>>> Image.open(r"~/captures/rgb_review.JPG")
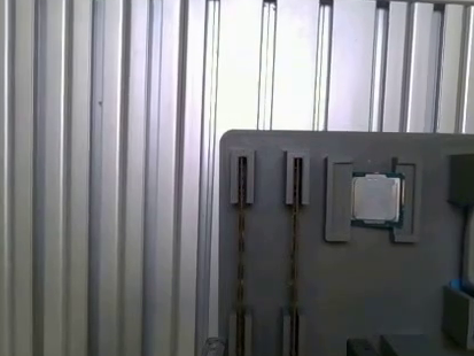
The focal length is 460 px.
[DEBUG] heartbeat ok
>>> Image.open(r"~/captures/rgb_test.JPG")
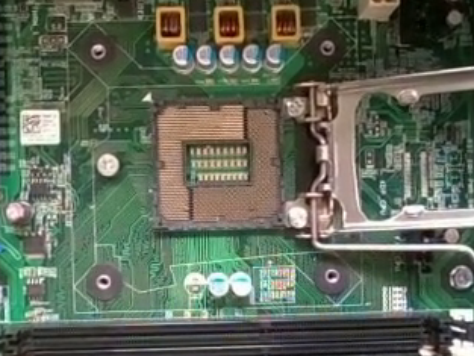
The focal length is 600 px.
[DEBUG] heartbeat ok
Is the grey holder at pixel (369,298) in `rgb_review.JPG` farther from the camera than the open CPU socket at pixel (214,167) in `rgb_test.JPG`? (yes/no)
Yes
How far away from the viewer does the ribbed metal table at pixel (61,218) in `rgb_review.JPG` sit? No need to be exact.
About 13 in
